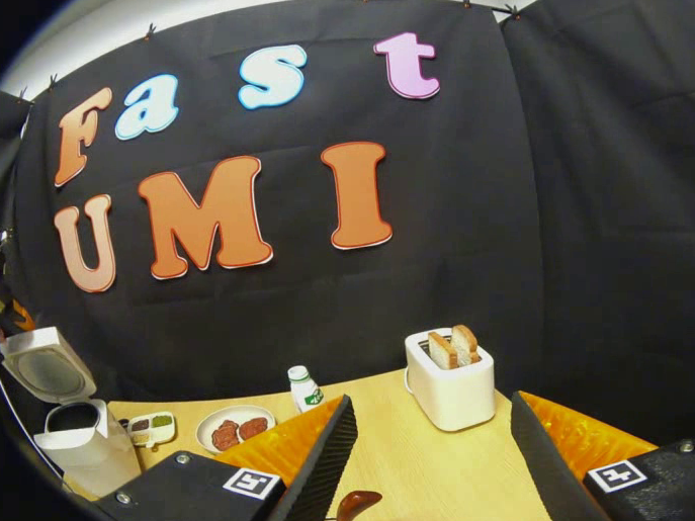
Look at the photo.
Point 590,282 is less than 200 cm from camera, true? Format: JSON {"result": true}
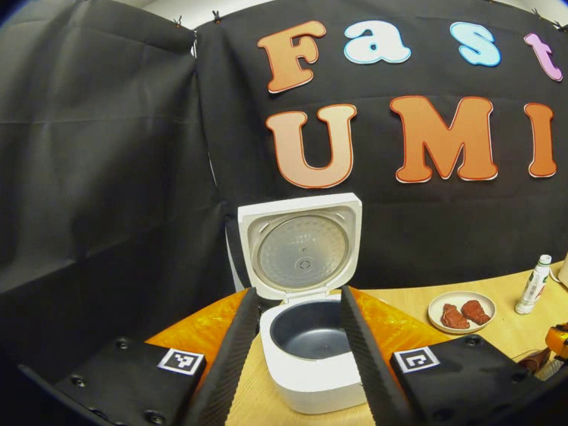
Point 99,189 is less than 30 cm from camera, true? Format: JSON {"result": false}
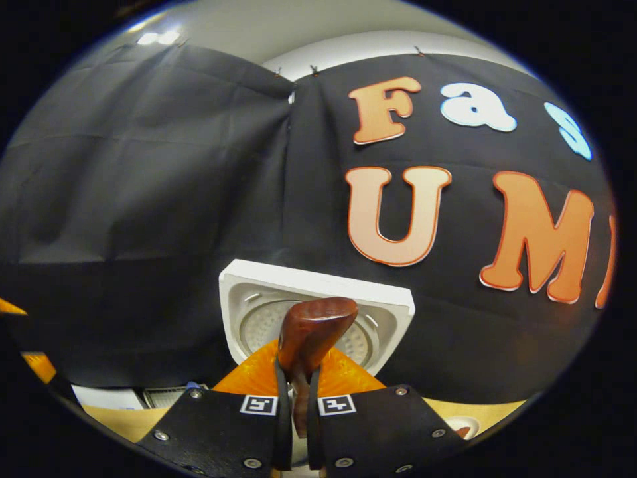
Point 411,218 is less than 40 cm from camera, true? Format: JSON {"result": false}
